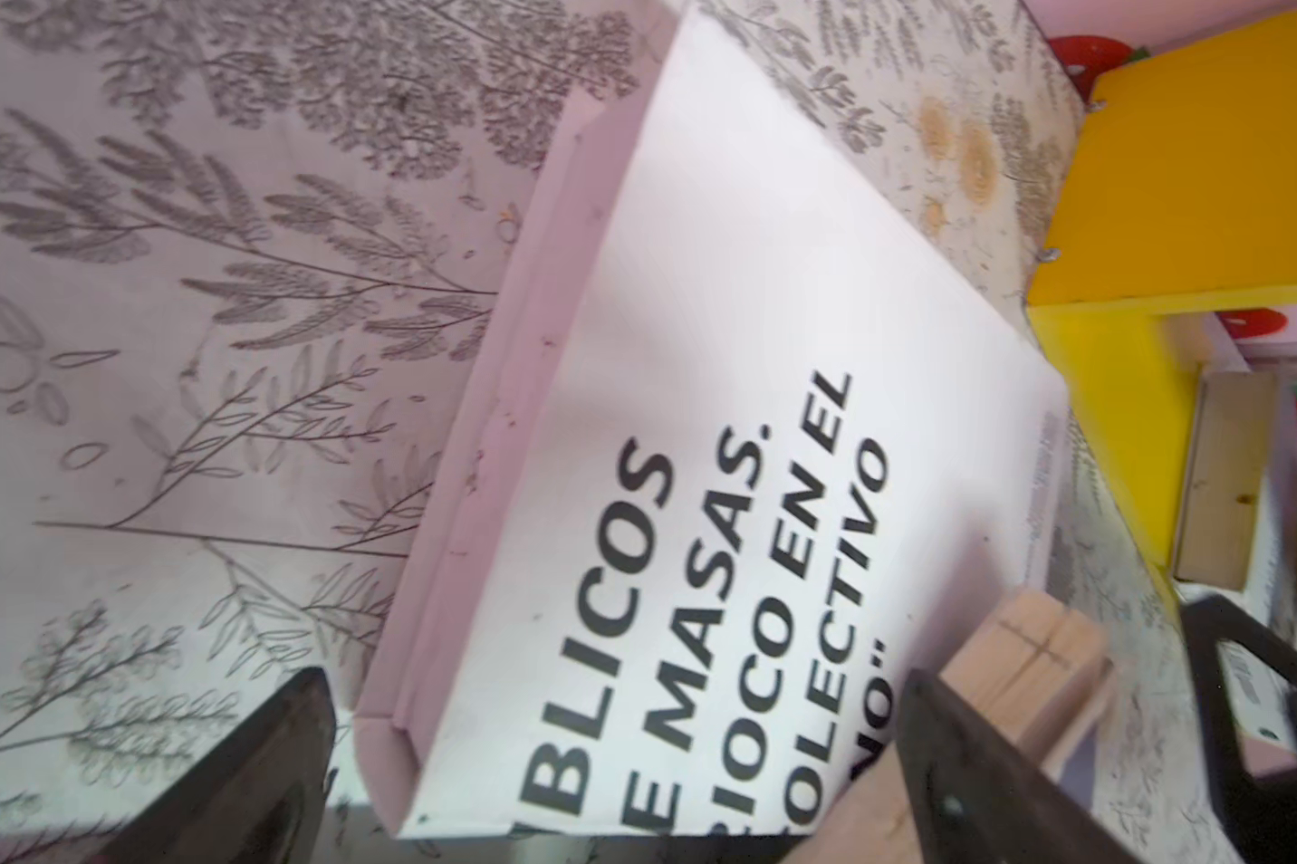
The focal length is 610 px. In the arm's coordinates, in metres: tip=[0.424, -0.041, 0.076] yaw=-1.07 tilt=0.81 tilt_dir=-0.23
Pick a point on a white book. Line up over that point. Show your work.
White book: pixel (714, 346)
Going straight down, the gripper lands at: (539, 659)
Error right in the picture ≈ 0.039 m
Error up in the picture ≈ 0.056 m
Picture right, in the arm's axes = (cos(yaw), sin(yaw)) = (cos(-1.07), sin(-1.07)) = (0.480, -0.877)
Picture up, in the arm's axes = (-sin(yaw), cos(yaw)) = (0.877, 0.480)
Move = error right × picture right + error up × picture up = 0.039 × (0.480, -0.877) + 0.056 × (0.877, 0.480) = (0.068, -0.007) m
New position = tip + move = (0.424, -0.041) + (0.068, -0.007) = (0.492, -0.048) m
Distance to move = √(0.068² + (-0.007)²) = 0.068 m
Lined up before the move (within 0.02 m)? 0.068 ≥ 0.02, so no
